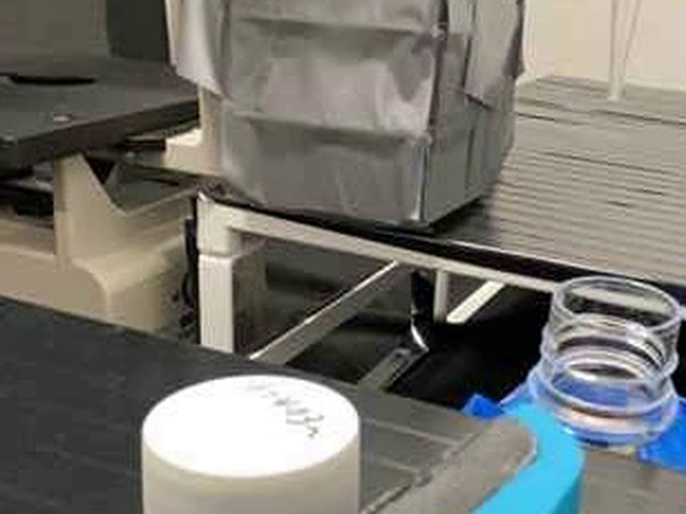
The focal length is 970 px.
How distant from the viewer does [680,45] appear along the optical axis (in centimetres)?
81.1

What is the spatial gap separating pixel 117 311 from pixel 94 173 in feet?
0.213

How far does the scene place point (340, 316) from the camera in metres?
0.540

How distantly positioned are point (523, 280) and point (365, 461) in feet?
0.521

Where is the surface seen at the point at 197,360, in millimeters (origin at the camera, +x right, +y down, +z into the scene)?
(-38, 28, 266)

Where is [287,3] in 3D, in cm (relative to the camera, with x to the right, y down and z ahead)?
(-1.9, -9.1, 36.8)

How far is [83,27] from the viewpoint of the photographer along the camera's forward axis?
39.14 inches

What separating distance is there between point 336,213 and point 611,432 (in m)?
0.171

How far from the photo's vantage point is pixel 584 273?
0.346 m

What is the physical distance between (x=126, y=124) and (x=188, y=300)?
0.085 meters

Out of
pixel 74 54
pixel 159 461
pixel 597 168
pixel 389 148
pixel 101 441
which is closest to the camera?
pixel 159 461

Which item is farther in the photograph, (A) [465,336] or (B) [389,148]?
(A) [465,336]

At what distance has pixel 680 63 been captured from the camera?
2.671ft

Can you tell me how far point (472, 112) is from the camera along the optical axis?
385 mm

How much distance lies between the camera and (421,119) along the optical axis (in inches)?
13.92

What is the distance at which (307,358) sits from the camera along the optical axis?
24.36 inches

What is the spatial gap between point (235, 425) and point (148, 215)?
29.9cm

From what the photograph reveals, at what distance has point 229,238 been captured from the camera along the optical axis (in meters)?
0.415

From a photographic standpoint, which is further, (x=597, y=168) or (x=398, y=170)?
(x=597, y=168)

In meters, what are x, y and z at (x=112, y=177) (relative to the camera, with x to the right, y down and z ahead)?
(-0.102, -0.035, 0.467)

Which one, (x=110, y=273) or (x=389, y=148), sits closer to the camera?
(x=389, y=148)

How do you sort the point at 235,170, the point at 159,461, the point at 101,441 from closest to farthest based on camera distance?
the point at 159,461 < the point at 101,441 < the point at 235,170

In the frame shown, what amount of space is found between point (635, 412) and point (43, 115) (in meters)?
0.285
